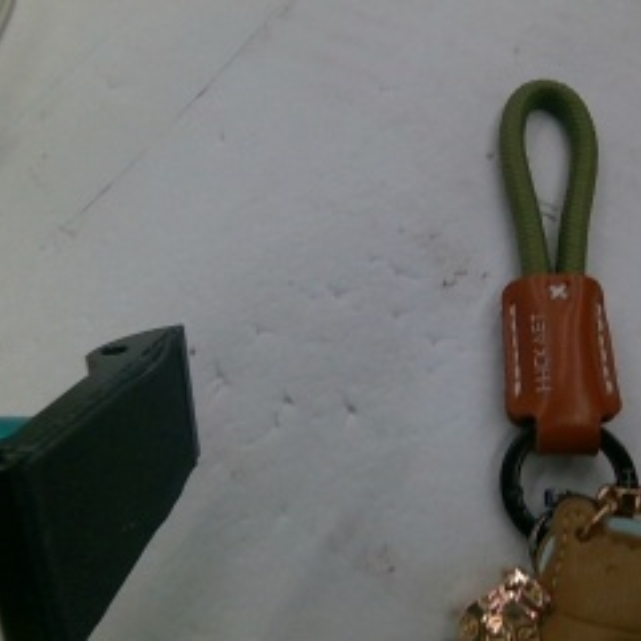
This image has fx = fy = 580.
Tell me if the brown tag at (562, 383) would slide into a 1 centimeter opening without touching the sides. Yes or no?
no
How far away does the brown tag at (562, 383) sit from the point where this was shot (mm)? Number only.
121
